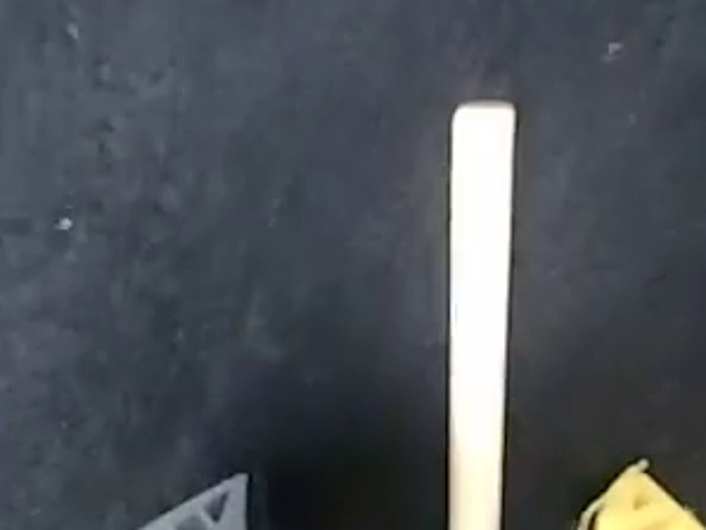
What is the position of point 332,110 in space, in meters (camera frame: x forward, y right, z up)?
(0.109, -0.002, 0.015)

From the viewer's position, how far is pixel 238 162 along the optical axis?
111 millimetres

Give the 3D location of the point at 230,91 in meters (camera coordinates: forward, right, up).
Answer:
(0.108, -0.012, 0.017)

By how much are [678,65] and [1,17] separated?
66 millimetres

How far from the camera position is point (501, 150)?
0.111 metres

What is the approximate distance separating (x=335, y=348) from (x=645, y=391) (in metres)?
0.035

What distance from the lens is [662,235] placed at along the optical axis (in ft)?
0.378

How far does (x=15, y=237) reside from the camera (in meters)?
0.113

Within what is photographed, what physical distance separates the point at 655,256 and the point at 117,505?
0.067 m

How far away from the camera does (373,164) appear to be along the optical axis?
0.366 ft

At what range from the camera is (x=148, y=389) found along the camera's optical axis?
11.9 centimetres

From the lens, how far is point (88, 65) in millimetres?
107

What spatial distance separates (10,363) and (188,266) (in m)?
0.023

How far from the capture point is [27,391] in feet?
0.389

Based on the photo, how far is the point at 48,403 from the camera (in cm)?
11.9

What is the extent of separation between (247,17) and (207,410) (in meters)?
0.043

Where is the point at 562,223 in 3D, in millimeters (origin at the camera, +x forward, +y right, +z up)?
(114, 22, 4)
